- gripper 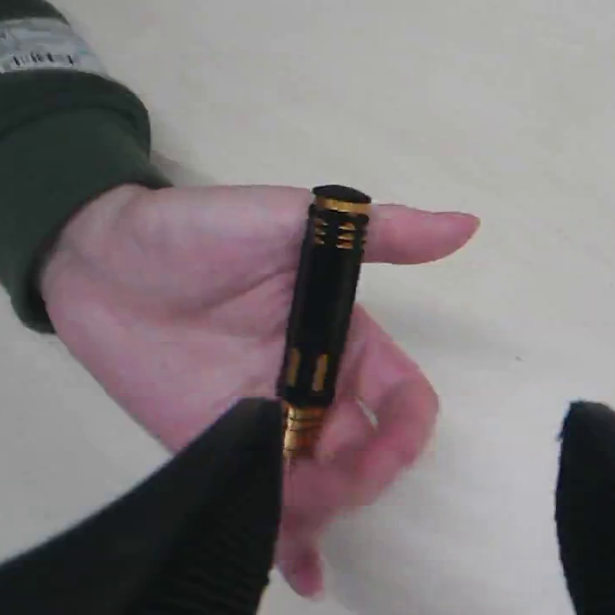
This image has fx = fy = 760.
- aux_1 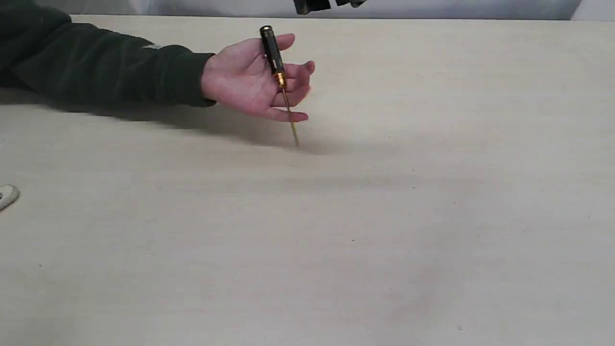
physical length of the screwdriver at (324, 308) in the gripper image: 0.08 m.
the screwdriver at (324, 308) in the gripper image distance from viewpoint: 0.21 m.
